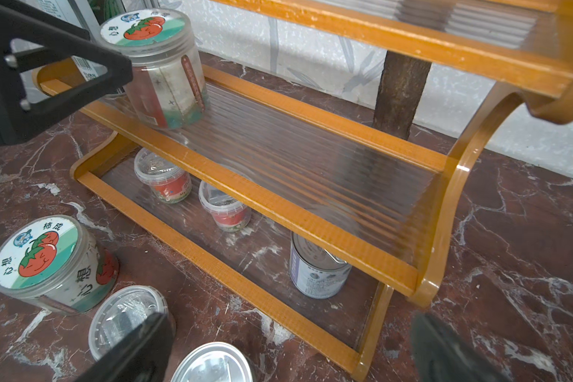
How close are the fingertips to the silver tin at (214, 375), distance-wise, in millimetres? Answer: 193 mm
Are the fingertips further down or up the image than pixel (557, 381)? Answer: up
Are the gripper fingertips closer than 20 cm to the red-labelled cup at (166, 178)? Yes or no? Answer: no
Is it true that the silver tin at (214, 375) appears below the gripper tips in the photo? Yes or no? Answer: yes
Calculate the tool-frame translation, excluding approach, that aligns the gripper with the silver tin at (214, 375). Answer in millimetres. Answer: left: 71 mm, down: 166 mm
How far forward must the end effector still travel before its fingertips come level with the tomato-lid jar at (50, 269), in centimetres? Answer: 12.8 cm
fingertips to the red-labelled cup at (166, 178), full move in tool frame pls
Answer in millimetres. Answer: left: 168 mm, down: 65 mm, forward: 241 mm
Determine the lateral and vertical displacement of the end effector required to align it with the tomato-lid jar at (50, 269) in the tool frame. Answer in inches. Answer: left: 9.7 in, down: 4.2 in
